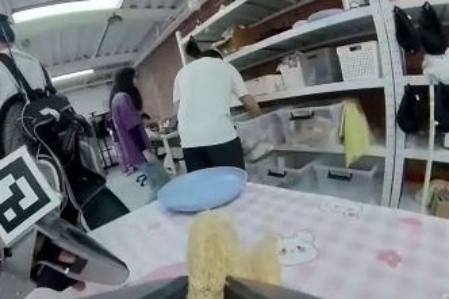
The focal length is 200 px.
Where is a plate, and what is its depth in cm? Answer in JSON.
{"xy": [203, 190], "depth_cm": 58.8}
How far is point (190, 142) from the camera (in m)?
1.363
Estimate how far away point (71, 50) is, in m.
3.164
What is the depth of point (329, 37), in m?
1.309
